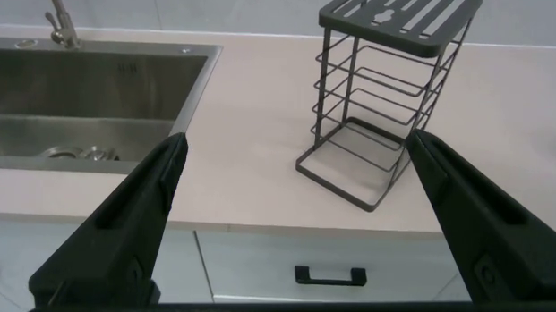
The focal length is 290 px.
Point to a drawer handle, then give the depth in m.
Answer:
(330, 282), 0.376 m

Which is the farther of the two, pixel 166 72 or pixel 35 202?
pixel 166 72

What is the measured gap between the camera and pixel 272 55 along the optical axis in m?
0.57

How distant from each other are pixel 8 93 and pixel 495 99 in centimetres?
95.8

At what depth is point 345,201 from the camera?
31.7 centimetres

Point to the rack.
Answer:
[387,83]

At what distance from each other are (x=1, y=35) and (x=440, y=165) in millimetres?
913

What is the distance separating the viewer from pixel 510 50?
617mm

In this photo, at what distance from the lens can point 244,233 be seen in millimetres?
302

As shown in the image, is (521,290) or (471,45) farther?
(471,45)

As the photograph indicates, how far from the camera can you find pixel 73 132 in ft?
2.05

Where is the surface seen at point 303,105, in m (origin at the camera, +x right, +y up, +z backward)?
(0.039, 0.077, -0.441)

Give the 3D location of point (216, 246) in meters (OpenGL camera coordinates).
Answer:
(-0.069, -0.100, -0.319)

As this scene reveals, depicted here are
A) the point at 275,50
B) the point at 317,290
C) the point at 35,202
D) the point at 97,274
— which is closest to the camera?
the point at 97,274

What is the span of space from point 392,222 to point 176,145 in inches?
9.93

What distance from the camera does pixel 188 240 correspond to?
1.031ft

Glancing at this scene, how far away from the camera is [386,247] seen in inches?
12.59

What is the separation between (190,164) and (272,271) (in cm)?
16.5

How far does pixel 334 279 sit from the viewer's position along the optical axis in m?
0.38
